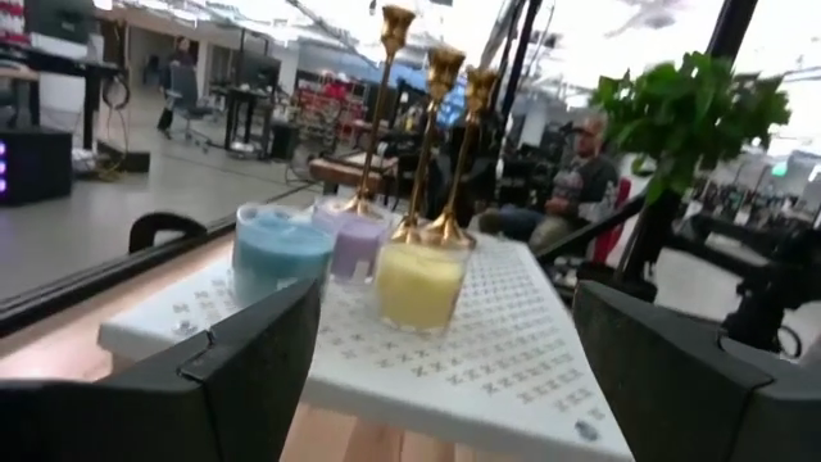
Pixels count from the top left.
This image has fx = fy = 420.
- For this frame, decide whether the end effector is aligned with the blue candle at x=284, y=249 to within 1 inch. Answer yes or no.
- No.
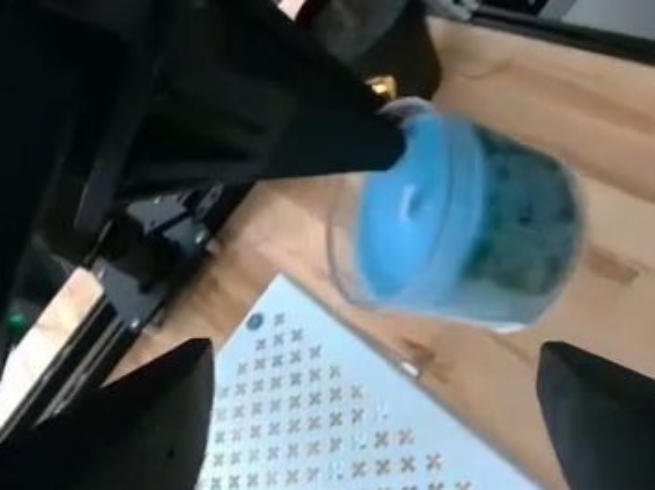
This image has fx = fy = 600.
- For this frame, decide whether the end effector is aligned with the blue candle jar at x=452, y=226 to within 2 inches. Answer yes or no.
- Yes.
